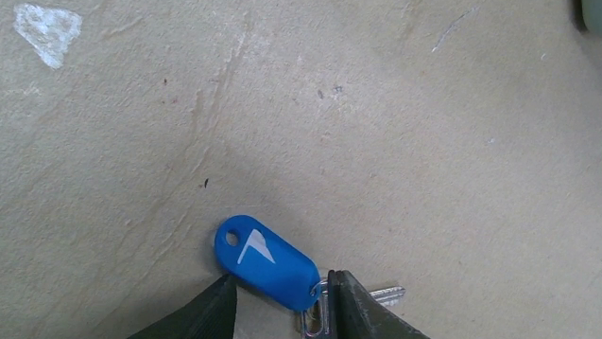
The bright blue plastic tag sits 5.7 in from the camera.
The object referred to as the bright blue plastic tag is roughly 1.8 in long.
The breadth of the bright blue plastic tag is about 0.8 in.
